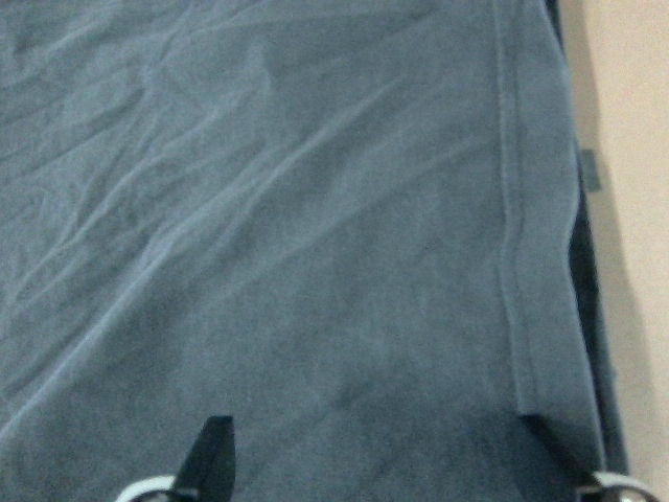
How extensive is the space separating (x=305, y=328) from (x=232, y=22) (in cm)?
16.1

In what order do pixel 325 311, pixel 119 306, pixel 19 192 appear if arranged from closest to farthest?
pixel 325 311 → pixel 119 306 → pixel 19 192

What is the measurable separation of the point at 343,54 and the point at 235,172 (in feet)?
0.235

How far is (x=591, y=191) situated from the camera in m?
0.164

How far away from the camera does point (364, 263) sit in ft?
0.596

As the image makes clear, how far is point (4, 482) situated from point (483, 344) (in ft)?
0.688

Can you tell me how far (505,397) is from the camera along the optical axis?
154 mm

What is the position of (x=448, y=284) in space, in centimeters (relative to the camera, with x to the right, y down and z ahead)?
(4.0, 1.3, 17.1)

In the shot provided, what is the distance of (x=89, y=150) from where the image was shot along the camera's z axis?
25.6cm

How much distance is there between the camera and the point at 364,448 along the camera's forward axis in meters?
0.164

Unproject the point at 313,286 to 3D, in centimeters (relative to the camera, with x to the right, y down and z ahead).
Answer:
(-0.9, 1.4, 18.4)

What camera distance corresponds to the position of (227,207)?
21.3 centimetres

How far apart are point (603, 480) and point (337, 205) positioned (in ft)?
0.409

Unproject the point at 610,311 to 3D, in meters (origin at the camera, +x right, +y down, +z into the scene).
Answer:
(0.086, 0.019, 0.150)

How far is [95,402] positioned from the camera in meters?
0.202

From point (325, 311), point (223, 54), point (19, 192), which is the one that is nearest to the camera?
point (325, 311)

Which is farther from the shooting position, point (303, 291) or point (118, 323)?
point (118, 323)

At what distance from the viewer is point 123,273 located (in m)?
0.223

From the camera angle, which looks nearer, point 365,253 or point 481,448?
point 481,448

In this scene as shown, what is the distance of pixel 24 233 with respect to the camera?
25.7 centimetres

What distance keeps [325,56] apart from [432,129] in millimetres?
66

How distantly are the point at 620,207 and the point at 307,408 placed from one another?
0.413ft

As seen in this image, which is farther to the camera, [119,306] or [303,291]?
[119,306]
